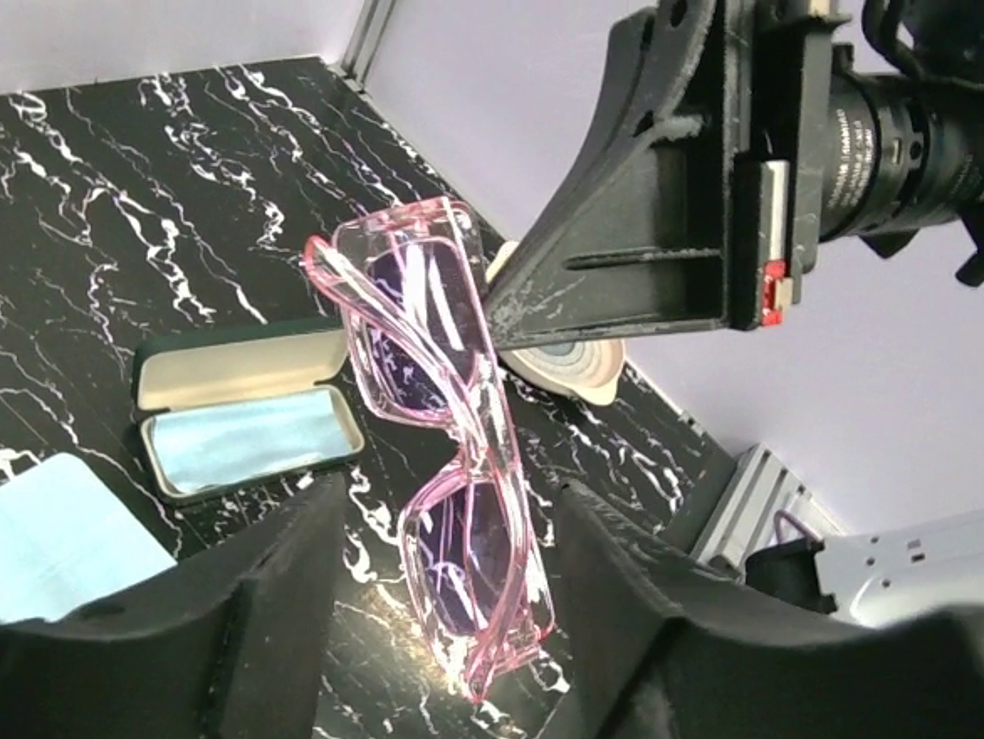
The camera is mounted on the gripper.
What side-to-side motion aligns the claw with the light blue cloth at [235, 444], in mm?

Should be 163 millimetres to the left.

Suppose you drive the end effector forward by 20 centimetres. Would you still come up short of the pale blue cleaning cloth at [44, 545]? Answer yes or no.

No

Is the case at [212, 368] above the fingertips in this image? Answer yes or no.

Yes.

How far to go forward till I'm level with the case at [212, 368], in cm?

Estimated 23.9 centimetres.

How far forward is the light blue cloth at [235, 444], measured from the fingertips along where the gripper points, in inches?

Around 8.4 inches to go.

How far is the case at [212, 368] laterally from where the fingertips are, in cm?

17.2 centimetres to the left or so.

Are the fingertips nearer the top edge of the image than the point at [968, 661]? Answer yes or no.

Yes.

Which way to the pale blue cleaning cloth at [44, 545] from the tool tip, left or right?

That's left.

